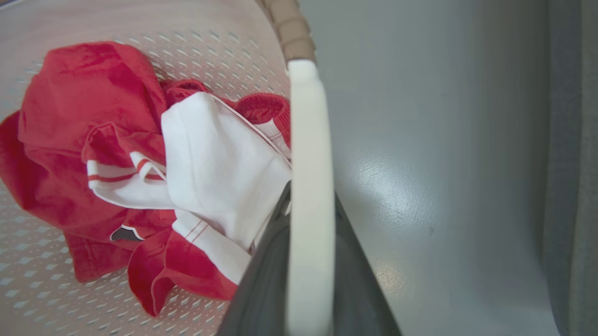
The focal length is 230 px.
If you measured from the camera, how much farther would pixel 339,64 be than pixel 233,191, in cm? Answer in a sentence.
=> Pixel 339,64 is 5 cm farther back.
Is the camera more than 10 cm away from pixel 391,112?
=> yes
Checking: how far is pixel 391,112 from pixel 339,64, in cm? Tell me briefly.
=> Close to 7 cm.
What's the depth to pixel 201,148, in cm? Tell me briefly.
=> Roughly 15 cm from the viewpoint.
